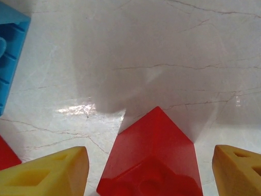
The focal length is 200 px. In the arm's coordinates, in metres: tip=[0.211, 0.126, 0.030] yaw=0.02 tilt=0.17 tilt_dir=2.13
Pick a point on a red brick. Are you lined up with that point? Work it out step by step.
Red brick: pixel (152, 142)
Going straight down, the gripper lands at: (149, 157)
Error right in the picture: about 0.002 m
Error up in the picture: about 0.014 m
Picture right, in the arm's axes = (cos(yaw), sin(yaw)) = (cos(0.02), sin(0.02)) = (1.000, 0.020)
Picture up, in the arm's axes = (-sin(yaw), cos(yaw)) = (-0.020, 1.000)
Move = error right * picture right + error up * picture up = 0.002 * (1.000, 0.020) + 0.014 * (-0.020, 1.000) = (0.002, 0.014) m
New position = tip + move = (0.211, 0.126) + (0.002, 0.014) = (0.213, 0.140) m
Length of the move = sqrt(0.002^2 + 0.014^2) = 0.014 m
Lined up (within 0.02 m)? 0.014 < 0.02, so yes
